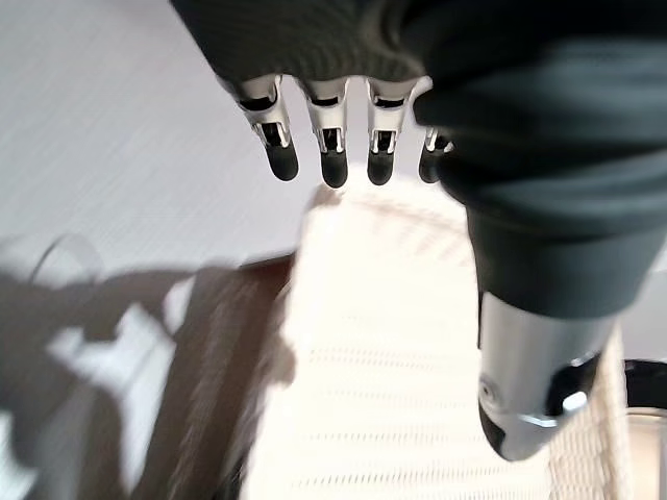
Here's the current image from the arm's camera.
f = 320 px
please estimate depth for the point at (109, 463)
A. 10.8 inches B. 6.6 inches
A.
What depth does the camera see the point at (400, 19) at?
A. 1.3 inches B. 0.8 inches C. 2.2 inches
C.
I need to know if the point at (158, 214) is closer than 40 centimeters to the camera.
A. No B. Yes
B.
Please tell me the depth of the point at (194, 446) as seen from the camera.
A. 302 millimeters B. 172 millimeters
A.
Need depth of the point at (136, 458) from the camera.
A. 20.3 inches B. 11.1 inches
B.
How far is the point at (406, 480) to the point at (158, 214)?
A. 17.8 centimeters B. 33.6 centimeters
B.
